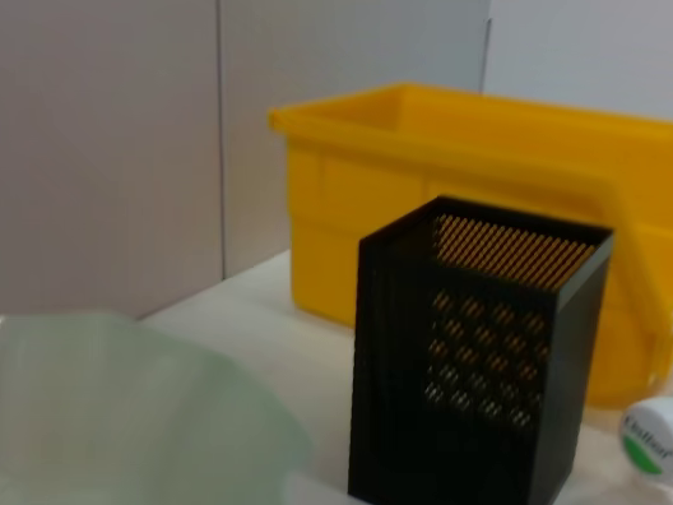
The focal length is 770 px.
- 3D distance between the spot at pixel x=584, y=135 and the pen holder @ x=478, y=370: 23.8 cm.
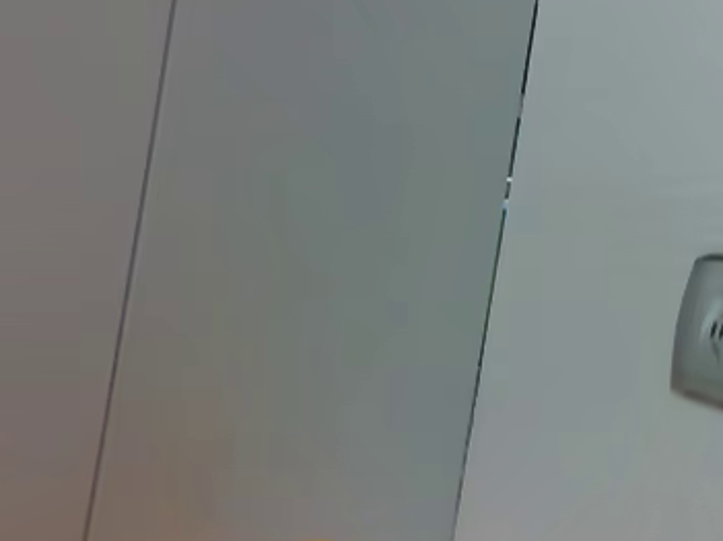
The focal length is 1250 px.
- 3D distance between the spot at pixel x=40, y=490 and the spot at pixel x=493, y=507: 44.3 cm.
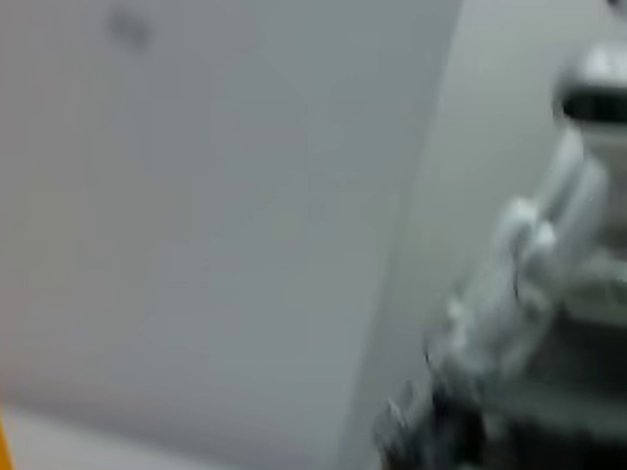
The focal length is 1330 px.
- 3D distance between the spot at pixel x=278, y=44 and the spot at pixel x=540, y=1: 200.5 cm.
